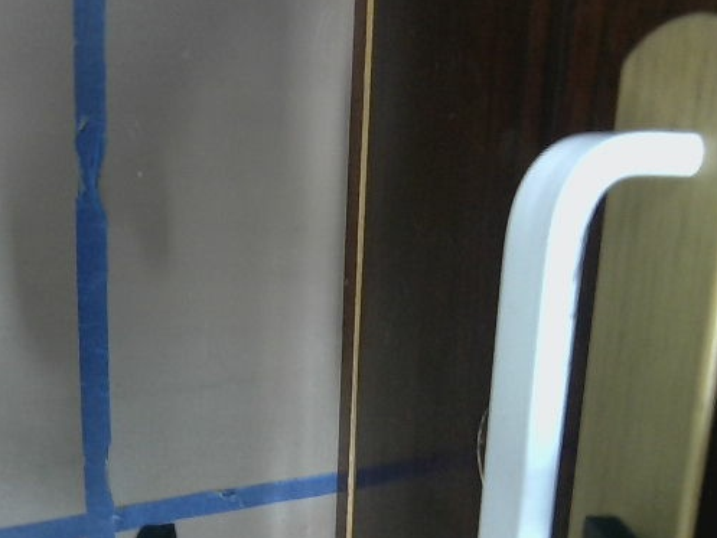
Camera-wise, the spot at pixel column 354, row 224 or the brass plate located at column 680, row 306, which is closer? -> brass plate located at column 680, row 306
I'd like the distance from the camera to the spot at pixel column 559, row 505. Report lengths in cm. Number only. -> 15.4
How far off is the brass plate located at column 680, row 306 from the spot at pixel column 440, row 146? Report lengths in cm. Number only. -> 10.0
